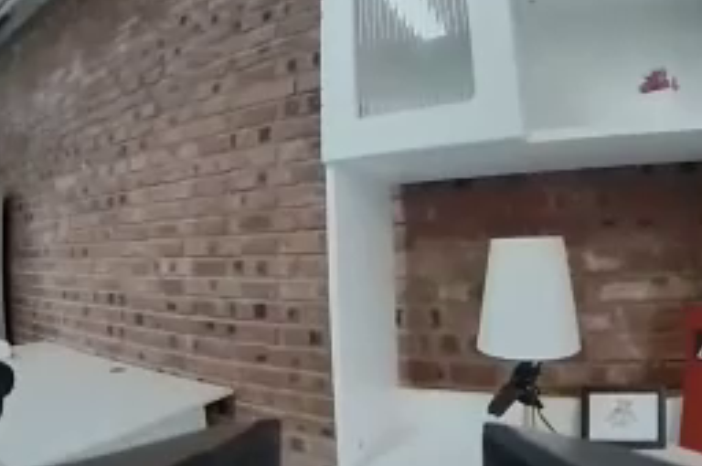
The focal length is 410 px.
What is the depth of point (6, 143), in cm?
190.8
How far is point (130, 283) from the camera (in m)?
1.315
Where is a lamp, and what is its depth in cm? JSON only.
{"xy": [527, 319], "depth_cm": 56.3}
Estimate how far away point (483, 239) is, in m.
0.853
